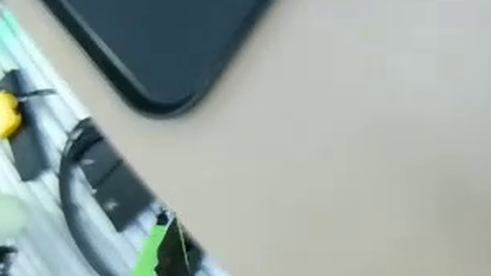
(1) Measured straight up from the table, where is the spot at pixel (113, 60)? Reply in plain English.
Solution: Relative to the table, the height of the spot at pixel (113, 60) is 0.0 cm.
